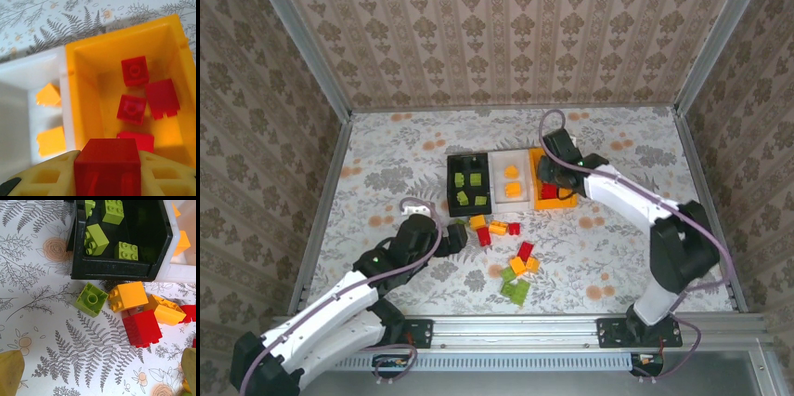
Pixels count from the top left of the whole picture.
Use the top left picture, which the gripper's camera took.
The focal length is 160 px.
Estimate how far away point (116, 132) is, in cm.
21.8
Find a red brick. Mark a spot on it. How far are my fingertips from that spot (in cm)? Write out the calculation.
Where the fingertips would meet: at (107, 158), depth ≈ 9.3 cm
Red brick: at (107, 159), depth ≈ 7.0 cm
Forward = object depth - fingertip depth = 7.0 - 9.3 = -2.3 cm
Right of the fingertips ≈ 0.0 cm
Down from the fingertips ≈ -0.8 cm
Distance = sqrt(forward^2 + right^2 + down^2) = sqrt((-2.3)^2 + 0.0^2 + (-0.8)^2) = 2.4 cm
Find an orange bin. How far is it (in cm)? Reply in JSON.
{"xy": [194, 101], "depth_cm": 13.6}
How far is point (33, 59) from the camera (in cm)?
18.2
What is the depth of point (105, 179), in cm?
6.8
